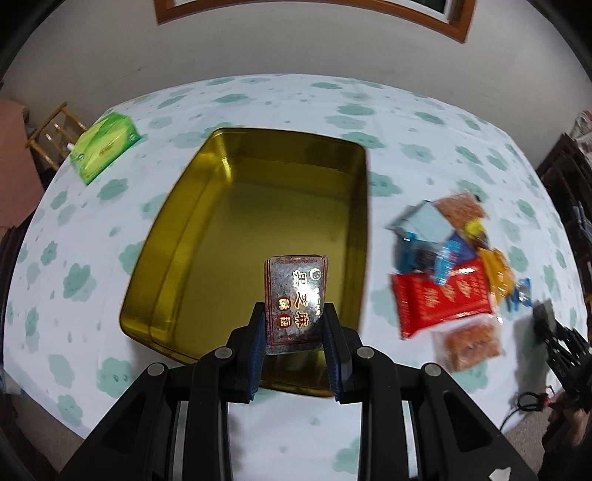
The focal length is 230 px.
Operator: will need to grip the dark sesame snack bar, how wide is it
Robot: 29 millimeters
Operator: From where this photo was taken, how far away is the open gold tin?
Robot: 204 millimeters
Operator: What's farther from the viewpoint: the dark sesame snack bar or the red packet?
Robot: the red packet
